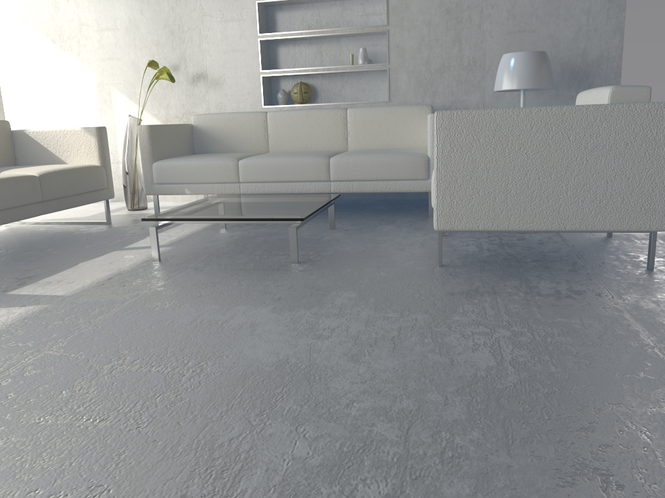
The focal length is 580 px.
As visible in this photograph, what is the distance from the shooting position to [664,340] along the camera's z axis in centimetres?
146

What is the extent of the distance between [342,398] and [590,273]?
1.27 m

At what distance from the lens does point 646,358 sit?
4.44 ft

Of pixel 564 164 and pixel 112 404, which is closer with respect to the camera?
pixel 112 404

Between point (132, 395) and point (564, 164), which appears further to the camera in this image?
point (564, 164)

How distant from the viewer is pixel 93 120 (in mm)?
4541

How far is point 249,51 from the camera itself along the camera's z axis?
13.7ft

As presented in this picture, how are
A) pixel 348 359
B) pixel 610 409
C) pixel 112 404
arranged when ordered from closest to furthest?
pixel 610 409 → pixel 112 404 → pixel 348 359

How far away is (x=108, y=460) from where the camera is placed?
3.35ft

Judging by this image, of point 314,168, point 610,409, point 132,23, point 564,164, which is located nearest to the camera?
point 610,409

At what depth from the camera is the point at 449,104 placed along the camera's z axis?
396 cm

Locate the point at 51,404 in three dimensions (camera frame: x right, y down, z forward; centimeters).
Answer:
(-60, 34, 124)

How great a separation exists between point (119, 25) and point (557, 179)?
11.9 ft

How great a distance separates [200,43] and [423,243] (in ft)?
8.40

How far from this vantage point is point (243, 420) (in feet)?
3.74

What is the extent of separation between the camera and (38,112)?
4.63 metres

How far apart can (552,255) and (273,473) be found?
1748 millimetres

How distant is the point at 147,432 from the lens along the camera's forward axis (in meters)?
1.11

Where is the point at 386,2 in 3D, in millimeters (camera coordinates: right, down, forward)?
(367, -1669, 3900)

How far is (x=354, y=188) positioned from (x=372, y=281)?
139 centimetres

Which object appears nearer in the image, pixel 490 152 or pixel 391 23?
pixel 490 152

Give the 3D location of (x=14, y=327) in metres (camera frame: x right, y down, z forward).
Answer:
(-0.96, 0.24, 1.74)

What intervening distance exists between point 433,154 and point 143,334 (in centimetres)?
211
